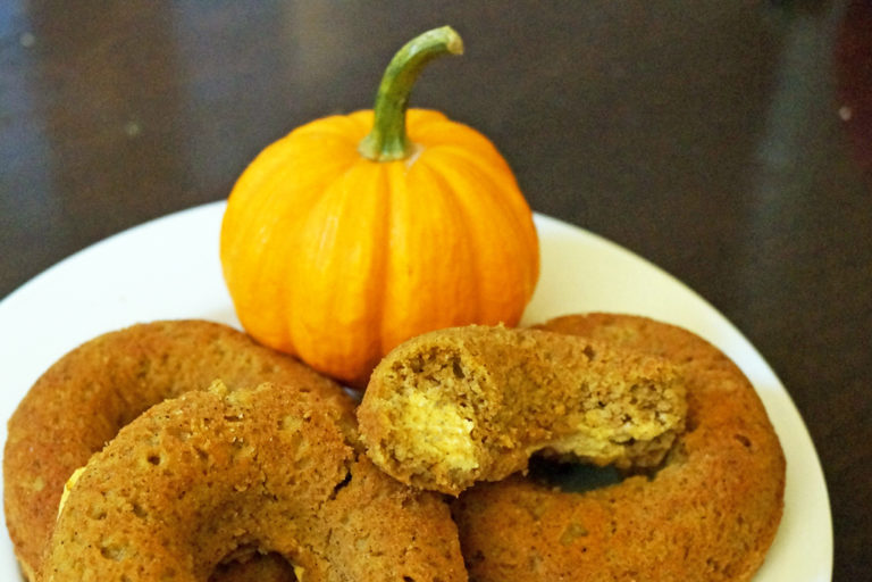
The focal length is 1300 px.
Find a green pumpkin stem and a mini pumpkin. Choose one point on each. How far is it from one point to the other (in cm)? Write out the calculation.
Green pumpkin stem: pixel (400, 91), depth ~ 31.4 cm
Mini pumpkin: pixel (377, 229), depth ~ 30.8 cm
Difference across the image ~ 3.4 cm
Depth difference = 31.4 - 30.8 = 0.6 cm
Straight-line distance = sqrt(difference across the image**2 + depth difference**2) = sqrt(3.4**2 + 0.6**2) = 3.5 cm
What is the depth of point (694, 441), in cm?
29.5
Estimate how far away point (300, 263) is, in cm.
31.2
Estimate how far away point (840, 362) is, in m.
0.384
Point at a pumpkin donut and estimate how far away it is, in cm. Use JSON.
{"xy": [514, 405], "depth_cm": 28.0}
